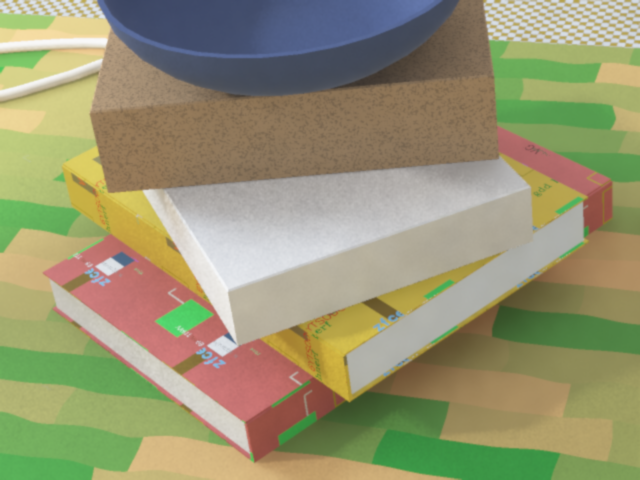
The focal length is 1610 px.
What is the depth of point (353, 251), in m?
0.73
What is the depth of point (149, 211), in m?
0.83
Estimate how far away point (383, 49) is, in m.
0.70
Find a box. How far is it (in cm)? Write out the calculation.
Position in the image: (299, 129)
Edges: (90, 112), (493, 76)
Size in the image = √((493 − 90)² + (112 − 76)²) = 405 px
Physical size ≈ 18.9 cm
Depth = focal length × physical size / size in the image = 1610 × 18.9 / 405 = 75.1 cm
